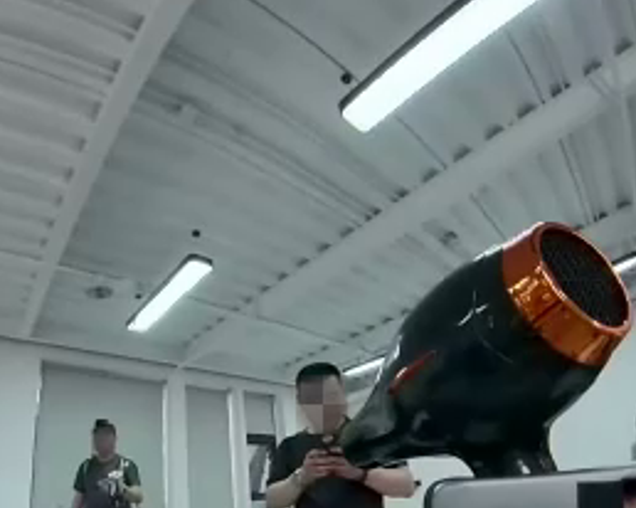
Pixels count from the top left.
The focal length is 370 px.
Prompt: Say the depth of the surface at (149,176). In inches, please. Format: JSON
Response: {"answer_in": 81.0}

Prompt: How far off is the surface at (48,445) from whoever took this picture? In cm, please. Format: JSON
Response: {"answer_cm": 257.0}

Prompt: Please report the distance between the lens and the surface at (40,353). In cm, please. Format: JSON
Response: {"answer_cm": 295.6}

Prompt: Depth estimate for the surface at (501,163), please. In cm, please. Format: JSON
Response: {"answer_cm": 234.5}

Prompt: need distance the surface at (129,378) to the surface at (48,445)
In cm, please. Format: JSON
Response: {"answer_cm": 123.7}

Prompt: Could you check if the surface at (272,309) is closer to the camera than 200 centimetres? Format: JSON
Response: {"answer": false}

